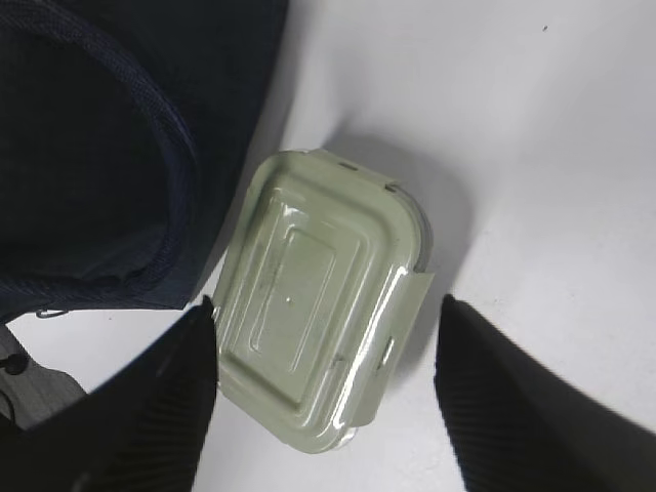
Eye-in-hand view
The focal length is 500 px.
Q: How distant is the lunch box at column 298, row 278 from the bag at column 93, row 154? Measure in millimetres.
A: 110 millimetres
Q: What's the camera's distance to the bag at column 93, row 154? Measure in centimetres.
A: 22 centimetres
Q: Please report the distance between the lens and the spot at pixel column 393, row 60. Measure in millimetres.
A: 292 millimetres
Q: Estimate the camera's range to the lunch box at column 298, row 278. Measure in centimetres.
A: 25 centimetres
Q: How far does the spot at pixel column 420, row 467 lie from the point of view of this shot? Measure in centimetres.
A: 29 centimetres
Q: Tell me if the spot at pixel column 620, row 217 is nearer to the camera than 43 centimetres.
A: yes
